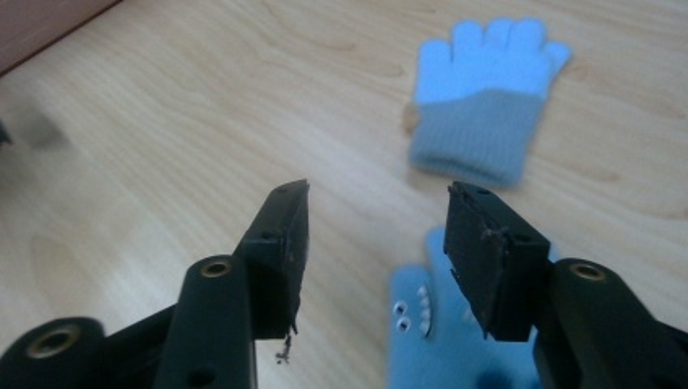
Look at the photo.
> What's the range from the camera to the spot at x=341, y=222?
0.187 m
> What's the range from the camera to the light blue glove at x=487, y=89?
0.202 m
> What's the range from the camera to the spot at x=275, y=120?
0.225 m
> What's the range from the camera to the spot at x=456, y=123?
0.189 m
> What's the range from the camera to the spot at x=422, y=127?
0.194 m
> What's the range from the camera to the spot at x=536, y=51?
0.212 m
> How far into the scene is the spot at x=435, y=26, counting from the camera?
0.249 m
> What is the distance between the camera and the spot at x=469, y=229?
0.089 m
